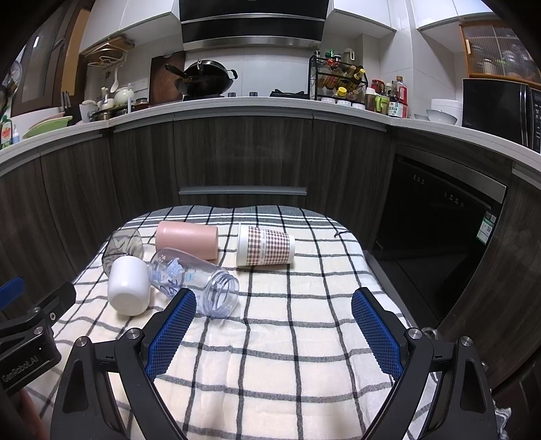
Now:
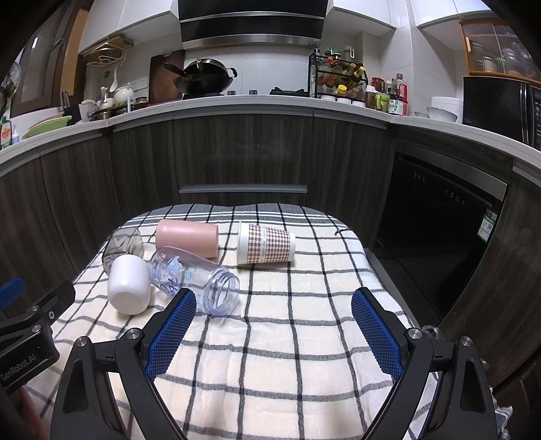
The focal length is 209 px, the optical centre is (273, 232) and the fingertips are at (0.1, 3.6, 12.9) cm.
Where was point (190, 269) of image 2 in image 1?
[189, 271]
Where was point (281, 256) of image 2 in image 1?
[280, 258]
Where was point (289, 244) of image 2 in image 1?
[288, 246]
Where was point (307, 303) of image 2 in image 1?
[306, 305]
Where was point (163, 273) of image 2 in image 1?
[163, 275]
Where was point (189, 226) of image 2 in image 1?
[189, 228]
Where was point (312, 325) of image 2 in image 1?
[311, 327]
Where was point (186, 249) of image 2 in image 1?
[186, 251]
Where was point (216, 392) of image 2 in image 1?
[215, 393]
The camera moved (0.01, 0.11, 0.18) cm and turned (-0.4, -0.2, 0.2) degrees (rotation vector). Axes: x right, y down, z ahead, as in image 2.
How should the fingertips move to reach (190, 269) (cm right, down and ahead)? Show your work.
In image 1: (189, 271)
Lens distortion: small
Without the rotation = (189, 271) rotated by (0.4, 0.2, -0.2) degrees = (190, 270)
Disparity in y = 270 - 269 = 1 px, too small to triangulate
Depth by eye ≈ 24.7 cm
Right of the camera ≈ -10.6 cm
Down from the camera ≈ 4.8 cm
From the fingertips = (right, down, depth) - fingertips = (-10.6, 4.8, 24.7) - (0.1, 3.6, 12.9) = (-10.7, 1.2, 11.8) cm
If I closed now, would that point be between the fingertips? no
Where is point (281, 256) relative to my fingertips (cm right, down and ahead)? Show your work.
In image 1: (280, 258)
Lens distortion: small
Without the rotation = (280, 258) rotated by (0.4, 0.2, -0.2) degrees = (281, 256)
Disparity in x = 281 - 281 = 0 px, too small to triangulate
Depth by eye ≈ 34.1 cm
Right of the camera = (x - centre x) * depth / focal length = (281 - 273) * 34.1 / 209 = 1.3 cm
Down from the camera = (y - centre y) * depth / focal length = (256 - 232) * 34.1 / 209 = 3.9 cm
From the fingertips = (right, down, depth) - fingertips = (1.3, 3.9, 34.1) - (0.1, 3.6, 12.9) = (1.2, 0.3, 21.2) cm
If I closed now, would that point be between the fingertips? no
